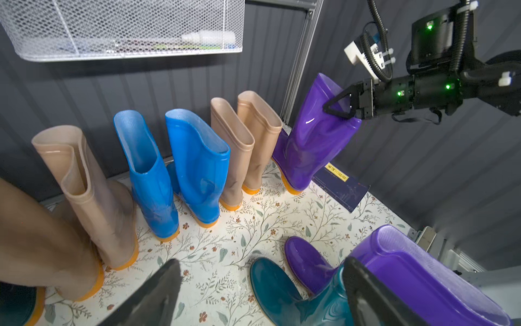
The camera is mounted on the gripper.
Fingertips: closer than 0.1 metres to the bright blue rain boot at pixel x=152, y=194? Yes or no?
no
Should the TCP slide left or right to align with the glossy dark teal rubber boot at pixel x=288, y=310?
right
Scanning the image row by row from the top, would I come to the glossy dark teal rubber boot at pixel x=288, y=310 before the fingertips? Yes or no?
no
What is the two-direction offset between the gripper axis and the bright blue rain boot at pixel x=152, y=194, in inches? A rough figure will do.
left: 7 inches, down: 4 inches
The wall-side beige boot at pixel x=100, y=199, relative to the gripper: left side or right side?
left
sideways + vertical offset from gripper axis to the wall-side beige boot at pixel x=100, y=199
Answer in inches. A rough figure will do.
left: 9 inches, down: 3 inches
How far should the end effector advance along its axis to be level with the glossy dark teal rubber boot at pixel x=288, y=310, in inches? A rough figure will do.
5 inches
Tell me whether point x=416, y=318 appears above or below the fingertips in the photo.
below
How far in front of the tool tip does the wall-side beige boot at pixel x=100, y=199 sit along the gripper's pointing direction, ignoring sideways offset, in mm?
152 millimetres
